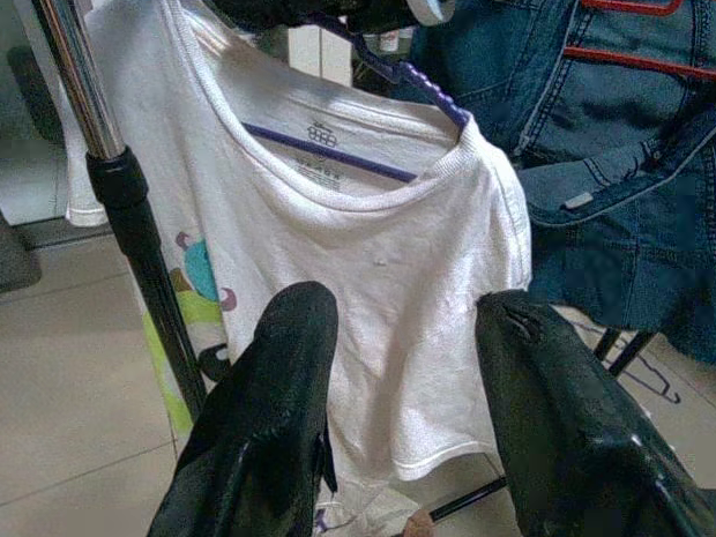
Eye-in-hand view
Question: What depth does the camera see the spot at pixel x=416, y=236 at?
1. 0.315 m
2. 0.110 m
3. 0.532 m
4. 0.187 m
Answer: 1

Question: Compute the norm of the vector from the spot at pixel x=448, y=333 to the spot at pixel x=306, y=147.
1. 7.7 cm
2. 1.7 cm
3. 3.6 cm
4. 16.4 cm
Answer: 4

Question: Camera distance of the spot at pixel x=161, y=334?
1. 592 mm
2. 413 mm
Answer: 2

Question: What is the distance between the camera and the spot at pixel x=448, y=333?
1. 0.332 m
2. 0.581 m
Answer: 1

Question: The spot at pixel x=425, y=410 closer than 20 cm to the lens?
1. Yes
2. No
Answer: 2

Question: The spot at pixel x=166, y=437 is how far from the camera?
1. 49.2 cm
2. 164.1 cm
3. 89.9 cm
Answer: 3

